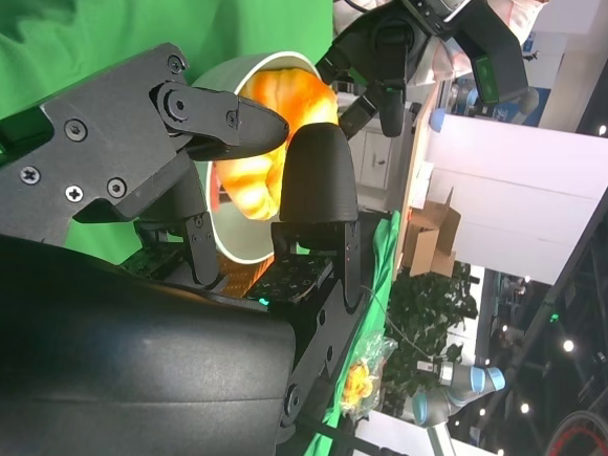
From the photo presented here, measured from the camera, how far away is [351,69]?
16.85 inches

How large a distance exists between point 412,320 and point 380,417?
270.8 centimetres

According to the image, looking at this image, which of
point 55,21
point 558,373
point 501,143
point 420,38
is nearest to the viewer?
point 55,21

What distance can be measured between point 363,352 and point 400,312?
3.501 metres

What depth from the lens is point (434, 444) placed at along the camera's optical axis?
1.501 m

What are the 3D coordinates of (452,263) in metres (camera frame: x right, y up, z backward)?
(0.943, -0.227, -2.585)

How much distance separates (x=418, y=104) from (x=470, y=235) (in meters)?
1.002

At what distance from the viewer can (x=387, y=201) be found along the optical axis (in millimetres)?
2340

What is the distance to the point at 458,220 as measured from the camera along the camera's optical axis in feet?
7.907

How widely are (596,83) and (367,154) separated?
11.859 ft

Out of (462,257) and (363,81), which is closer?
(363,81)

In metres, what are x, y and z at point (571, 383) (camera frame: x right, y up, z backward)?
(2.948, -1.710, -4.429)

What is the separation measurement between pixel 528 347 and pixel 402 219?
421.0cm

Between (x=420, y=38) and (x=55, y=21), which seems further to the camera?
(x=420, y=38)

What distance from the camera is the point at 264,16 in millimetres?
486

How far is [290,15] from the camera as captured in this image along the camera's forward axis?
1.793 feet

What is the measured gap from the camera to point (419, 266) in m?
2.483

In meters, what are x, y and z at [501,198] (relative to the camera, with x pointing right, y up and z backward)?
(1.178, 0.175, -2.418)

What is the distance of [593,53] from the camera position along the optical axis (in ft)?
13.507

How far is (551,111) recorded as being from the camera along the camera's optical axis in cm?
449.3

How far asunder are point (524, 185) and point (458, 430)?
437.3 cm

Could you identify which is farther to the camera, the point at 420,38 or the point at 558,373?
the point at 558,373

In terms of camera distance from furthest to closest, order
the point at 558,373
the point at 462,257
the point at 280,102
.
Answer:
the point at 558,373, the point at 462,257, the point at 280,102
